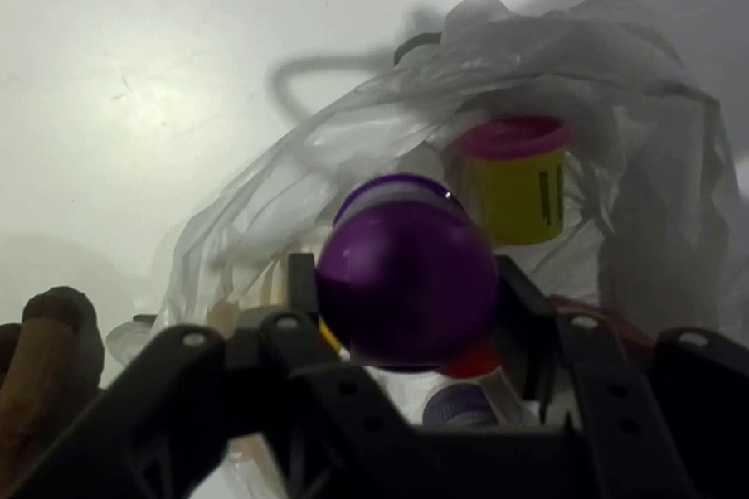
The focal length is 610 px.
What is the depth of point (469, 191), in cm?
33.0
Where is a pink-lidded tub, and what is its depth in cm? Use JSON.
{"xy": [520, 196], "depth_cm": 29.5}
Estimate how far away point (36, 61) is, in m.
0.329
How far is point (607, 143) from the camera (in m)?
0.310
